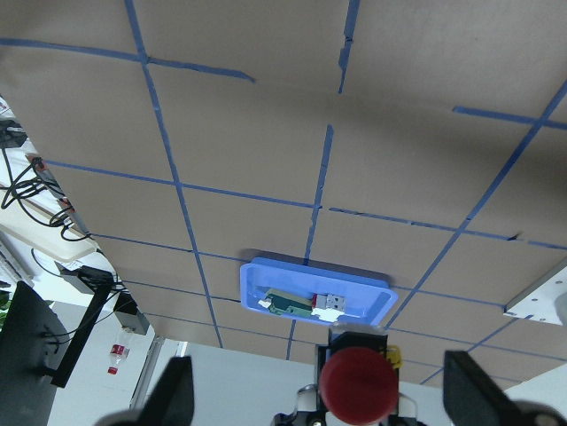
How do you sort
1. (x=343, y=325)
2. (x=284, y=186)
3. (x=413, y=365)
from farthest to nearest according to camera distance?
(x=413, y=365) > (x=284, y=186) > (x=343, y=325)

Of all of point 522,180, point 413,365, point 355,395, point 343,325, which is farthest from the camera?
point 413,365

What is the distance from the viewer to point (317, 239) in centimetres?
76.7

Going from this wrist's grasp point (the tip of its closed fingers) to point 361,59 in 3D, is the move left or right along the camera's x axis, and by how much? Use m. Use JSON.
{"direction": "right", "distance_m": 0.069}

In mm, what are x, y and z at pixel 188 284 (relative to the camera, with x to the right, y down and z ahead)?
(-256, 189, 1046)

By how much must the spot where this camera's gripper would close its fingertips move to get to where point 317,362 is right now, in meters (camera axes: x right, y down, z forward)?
(0.008, 0.038, 0.104)

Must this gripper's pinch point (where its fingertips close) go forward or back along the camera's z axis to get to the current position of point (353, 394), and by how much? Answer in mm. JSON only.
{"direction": "forward", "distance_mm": 46}

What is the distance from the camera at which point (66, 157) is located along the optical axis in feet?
2.243

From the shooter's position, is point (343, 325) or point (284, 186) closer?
point (343, 325)

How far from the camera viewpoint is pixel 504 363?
115.5cm

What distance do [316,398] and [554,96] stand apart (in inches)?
16.41

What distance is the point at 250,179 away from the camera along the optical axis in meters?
0.654

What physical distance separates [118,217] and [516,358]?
3.547 ft

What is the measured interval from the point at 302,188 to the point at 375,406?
468 mm

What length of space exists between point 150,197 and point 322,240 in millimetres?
325

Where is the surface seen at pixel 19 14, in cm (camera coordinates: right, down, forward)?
(-31.1, -22.6, 47.0)

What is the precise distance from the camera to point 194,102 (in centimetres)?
54.0

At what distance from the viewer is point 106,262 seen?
1182mm

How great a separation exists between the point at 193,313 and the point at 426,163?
893mm

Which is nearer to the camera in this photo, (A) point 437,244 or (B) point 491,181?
(B) point 491,181

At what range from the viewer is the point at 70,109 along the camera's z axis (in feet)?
1.923

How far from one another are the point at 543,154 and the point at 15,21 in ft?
2.182

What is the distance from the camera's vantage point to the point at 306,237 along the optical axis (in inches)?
30.32

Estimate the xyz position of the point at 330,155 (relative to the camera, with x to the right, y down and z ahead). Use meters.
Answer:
(0.059, -0.077, 0.581)

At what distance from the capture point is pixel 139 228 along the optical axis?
0.843 meters

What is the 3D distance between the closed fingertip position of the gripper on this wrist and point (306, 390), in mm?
111

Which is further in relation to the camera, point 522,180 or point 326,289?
point 326,289
